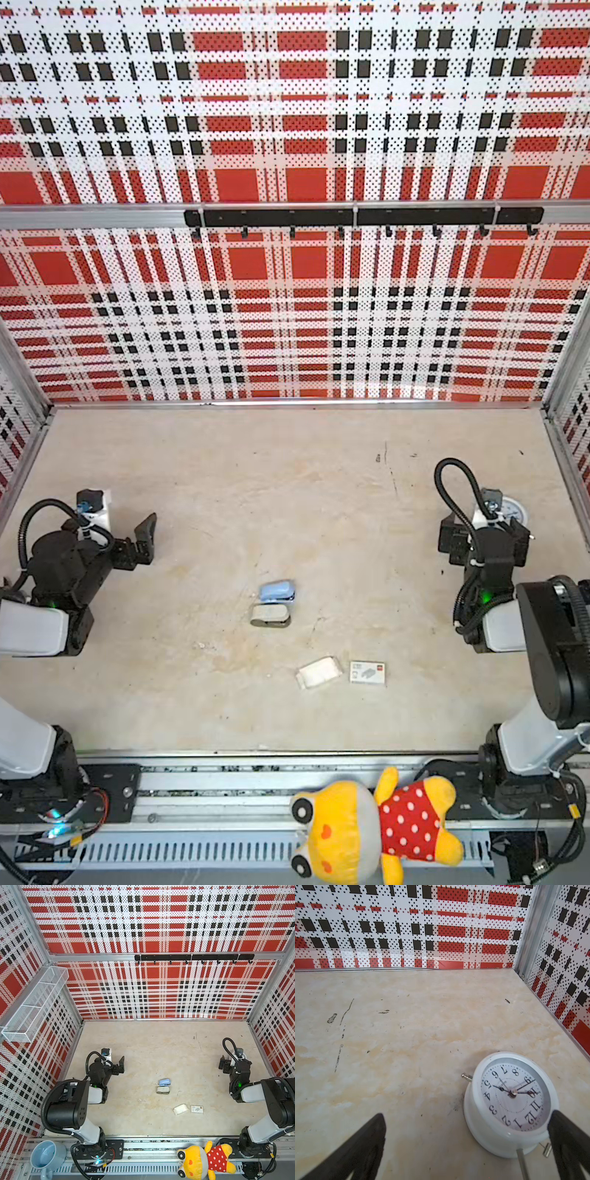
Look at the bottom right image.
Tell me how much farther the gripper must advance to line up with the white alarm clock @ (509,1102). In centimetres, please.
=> 4.6 cm
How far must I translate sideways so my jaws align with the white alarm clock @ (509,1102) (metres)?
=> right 0.043 m
